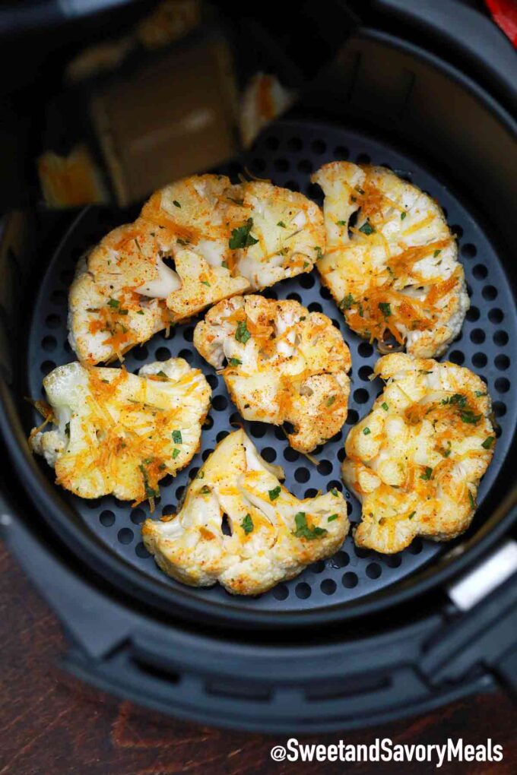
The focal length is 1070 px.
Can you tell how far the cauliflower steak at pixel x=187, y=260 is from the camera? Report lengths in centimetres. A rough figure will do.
43 cm
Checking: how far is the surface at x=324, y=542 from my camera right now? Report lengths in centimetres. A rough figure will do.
42 cm
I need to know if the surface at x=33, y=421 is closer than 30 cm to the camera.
no
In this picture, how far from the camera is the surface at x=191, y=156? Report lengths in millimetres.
352 mm
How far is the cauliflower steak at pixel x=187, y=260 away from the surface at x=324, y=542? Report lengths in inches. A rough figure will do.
5 in
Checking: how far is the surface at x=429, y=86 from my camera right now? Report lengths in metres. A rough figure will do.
0.43 m
